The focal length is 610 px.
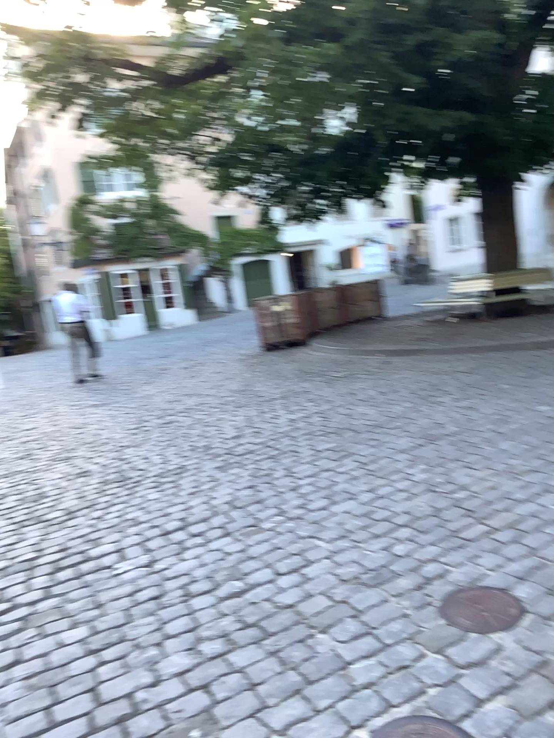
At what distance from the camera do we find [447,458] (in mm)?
3963

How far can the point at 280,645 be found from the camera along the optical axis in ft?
7.23

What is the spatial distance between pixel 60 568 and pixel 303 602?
1.38 m

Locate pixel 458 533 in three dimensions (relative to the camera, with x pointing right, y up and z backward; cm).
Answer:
(87, -82, -289)

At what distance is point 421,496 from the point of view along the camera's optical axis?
11.2 feet

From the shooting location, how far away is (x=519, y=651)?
2.00m

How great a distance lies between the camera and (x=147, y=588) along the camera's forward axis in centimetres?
279

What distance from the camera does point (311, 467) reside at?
4.14 m

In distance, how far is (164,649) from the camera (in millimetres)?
2303

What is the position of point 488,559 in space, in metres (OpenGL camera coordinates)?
(0.91, -0.85, -2.62)

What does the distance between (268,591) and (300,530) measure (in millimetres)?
594

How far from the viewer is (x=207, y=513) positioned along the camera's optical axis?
3.58 m

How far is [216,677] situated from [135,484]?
93.5 inches

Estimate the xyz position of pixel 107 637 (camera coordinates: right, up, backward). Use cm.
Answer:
(-67, -110, -244)

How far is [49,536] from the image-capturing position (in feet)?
11.7

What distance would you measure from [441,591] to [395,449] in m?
1.89
